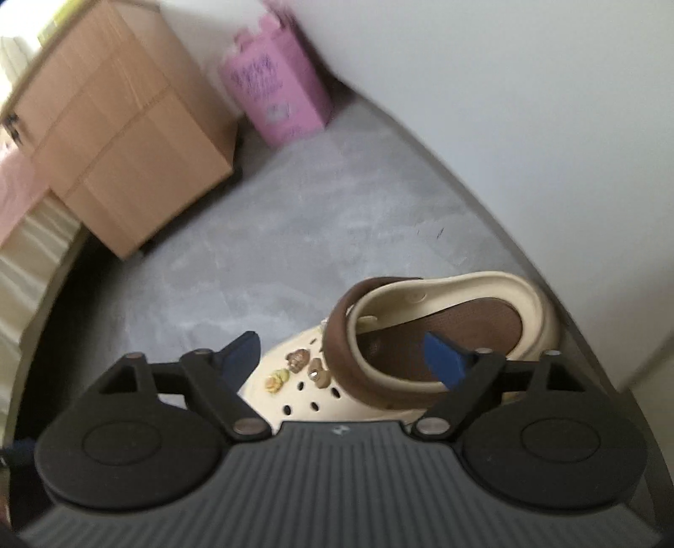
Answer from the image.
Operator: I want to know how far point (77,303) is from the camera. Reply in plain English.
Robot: I'd estimate 83.5 cm.
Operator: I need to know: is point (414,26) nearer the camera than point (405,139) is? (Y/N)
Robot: Y.
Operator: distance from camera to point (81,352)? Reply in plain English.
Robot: It's about 57.7 cm away.
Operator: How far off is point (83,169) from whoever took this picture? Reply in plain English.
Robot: Roughly 50.0 cm from the viewpoint.
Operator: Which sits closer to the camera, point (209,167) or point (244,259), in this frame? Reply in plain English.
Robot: Point (244,259).
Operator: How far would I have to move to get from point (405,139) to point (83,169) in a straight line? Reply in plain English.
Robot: The distance is about 68.5 cm.
